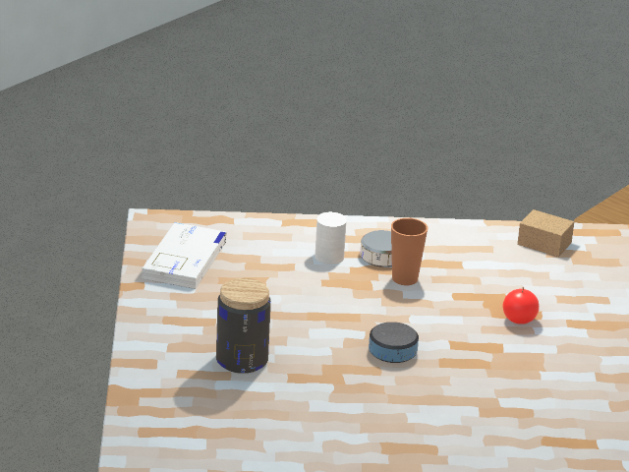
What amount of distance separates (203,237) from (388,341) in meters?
0.48

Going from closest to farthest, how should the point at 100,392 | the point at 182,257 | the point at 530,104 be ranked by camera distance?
the point at 182,257 < the point at 100,392 < the point at 530,104

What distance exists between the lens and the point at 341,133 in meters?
6.33

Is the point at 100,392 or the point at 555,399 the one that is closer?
the point at 555,399

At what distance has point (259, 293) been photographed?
337.7 cm

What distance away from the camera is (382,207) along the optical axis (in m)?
5.92

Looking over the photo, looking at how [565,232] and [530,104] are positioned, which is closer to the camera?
[565,232]

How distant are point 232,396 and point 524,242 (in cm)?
76.4

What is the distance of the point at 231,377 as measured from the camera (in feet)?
11.19

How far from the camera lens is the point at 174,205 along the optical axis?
586.9 cm

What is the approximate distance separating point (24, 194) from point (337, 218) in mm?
2322

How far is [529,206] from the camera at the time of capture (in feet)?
19.59

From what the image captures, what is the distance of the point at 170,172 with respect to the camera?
237.85 inches

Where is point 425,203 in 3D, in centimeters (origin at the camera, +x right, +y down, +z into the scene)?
(32.6, -9.7, 595.5)

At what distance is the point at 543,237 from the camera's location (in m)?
3.81

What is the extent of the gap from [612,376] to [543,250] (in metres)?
0.42

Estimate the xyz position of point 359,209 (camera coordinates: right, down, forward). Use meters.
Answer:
(0.131, -0.076, 5.899)
